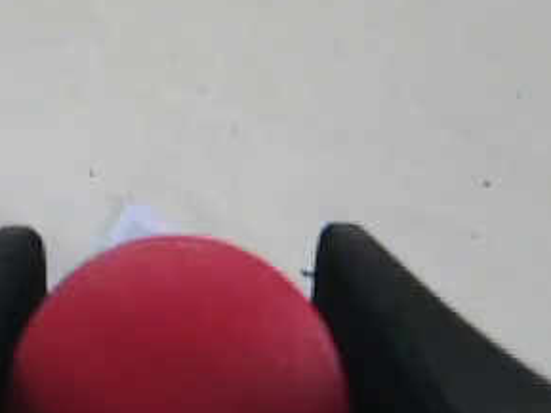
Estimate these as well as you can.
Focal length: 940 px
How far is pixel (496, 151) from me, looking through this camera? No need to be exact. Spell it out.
two hundred fifty-four millimetres
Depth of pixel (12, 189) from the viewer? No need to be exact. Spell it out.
two hundred thirty-seven millimetres
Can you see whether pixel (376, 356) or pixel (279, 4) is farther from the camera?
pixel (279, 4)
